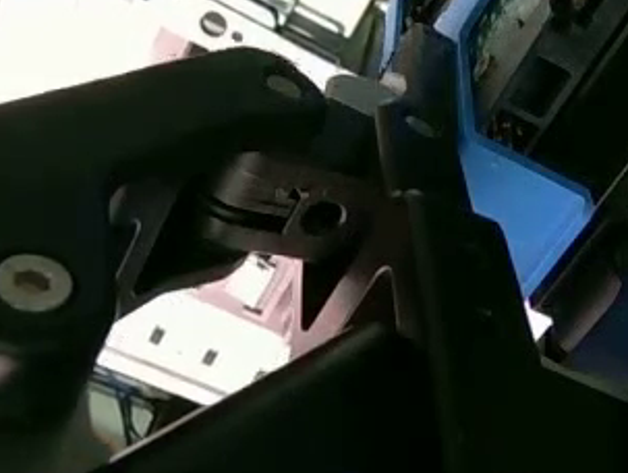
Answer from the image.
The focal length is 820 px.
Compute the depth of pixel (278, 247) in camera coordinates. Answer in inches. Format: JSON
Answer:
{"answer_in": 4.3}
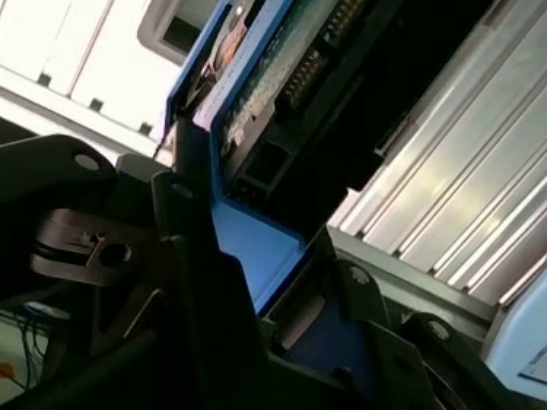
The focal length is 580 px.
Compute the depth of pixel (79, 48) in camera coordinates. Answer in inches. Format: JSON
Answer:
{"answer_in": 15.3}
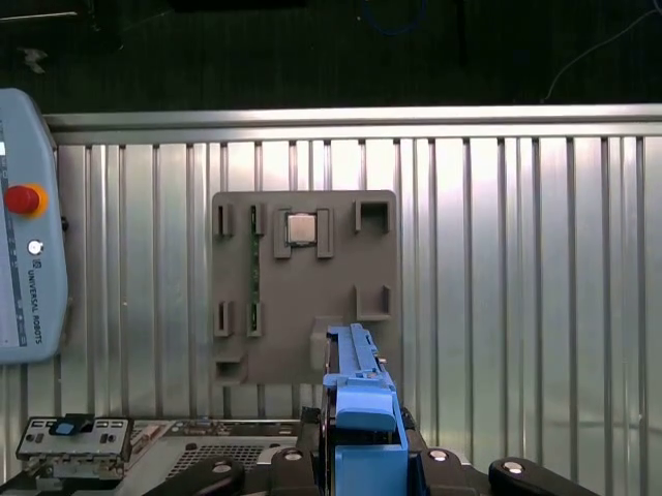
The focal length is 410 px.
Compute the depth of pixel (456, 83) in camera coordinates. Answer in inches. Format: JSON
Answer:
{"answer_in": 49.9}
